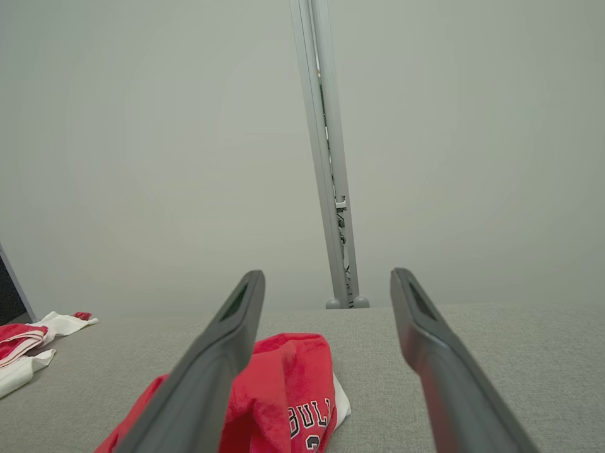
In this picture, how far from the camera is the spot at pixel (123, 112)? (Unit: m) 0.743
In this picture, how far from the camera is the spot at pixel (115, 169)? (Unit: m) 0.783
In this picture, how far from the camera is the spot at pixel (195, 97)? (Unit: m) 0.706
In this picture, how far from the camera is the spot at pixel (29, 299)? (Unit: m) 0.948
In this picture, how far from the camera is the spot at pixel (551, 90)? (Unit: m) 0.560
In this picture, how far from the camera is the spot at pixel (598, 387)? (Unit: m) 0.244
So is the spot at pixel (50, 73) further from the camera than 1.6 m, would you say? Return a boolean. false
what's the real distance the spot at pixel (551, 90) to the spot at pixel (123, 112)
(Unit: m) 0.887
